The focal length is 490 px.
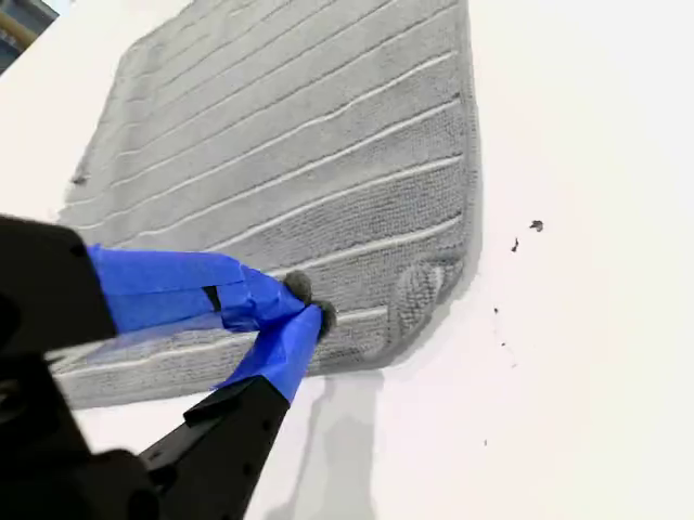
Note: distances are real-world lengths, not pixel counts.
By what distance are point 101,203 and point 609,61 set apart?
0.288 meters

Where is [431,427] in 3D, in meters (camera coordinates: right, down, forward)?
(0.024, 0.050, 0.145)

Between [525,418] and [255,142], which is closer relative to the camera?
[525,418]

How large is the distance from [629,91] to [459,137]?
55 millimetres

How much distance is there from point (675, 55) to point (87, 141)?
0.375 metres

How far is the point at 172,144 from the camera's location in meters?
0.299

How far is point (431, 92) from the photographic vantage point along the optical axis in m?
0.200

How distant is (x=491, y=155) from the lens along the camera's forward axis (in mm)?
173

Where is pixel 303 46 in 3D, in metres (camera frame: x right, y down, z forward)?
(-0.026, -0.116, 0.268)

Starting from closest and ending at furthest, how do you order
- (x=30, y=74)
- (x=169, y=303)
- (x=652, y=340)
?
(x=169, y=303), (x=652, y=340), (x=30, y=74)

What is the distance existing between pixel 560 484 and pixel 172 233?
20.7 cm

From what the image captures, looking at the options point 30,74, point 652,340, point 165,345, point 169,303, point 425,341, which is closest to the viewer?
point 169,303

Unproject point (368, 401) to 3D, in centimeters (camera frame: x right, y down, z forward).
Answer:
(0.6, 4.6, 16.0)

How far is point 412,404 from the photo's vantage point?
151 millimetres

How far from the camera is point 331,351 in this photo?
173 millimetres

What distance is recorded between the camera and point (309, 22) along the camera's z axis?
0.275m

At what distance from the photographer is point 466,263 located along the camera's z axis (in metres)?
0.161

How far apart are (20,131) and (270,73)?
1.138 ft

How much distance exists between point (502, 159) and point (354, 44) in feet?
0.370

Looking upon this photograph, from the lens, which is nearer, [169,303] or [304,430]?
[169,303]

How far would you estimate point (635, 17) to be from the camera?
165mm

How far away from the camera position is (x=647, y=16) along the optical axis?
0.162 meters
